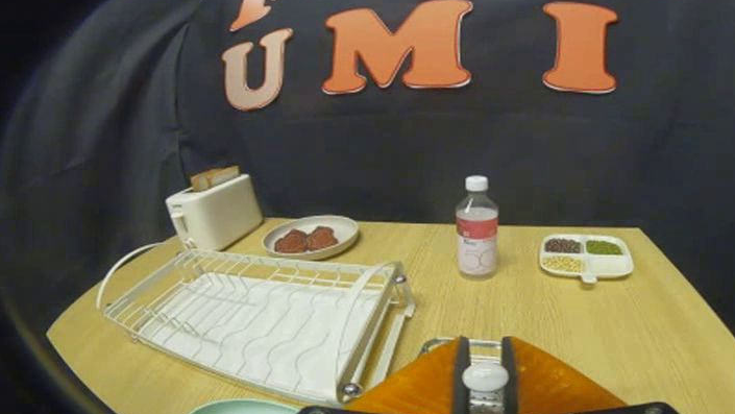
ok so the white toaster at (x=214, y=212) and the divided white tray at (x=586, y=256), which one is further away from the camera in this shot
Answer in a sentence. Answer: That would be the white toaster.
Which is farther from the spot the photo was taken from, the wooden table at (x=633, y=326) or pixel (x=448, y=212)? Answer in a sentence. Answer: That's pixel (x=448, y=212).
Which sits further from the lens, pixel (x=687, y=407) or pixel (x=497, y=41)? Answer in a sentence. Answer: Pixel (x=497, y=41) is the farther one.
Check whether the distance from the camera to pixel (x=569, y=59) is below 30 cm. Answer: no
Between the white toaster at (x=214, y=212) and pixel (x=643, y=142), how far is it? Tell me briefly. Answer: 88.5 cm or so.
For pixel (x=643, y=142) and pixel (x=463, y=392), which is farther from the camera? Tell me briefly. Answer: Pixel (x=643, y=142), by depth.
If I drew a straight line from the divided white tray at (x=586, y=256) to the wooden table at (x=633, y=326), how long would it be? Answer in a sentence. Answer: It comes to 17.7 cm.
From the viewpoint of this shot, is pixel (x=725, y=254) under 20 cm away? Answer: no
